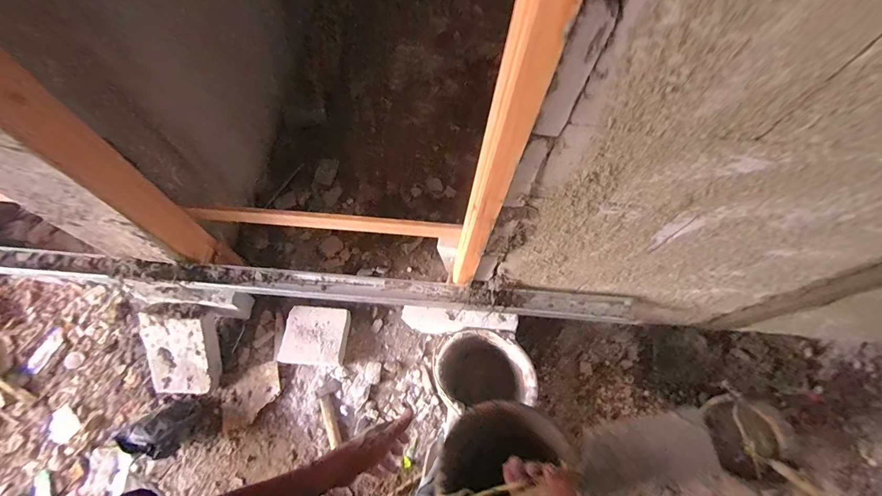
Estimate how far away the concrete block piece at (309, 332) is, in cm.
132.7
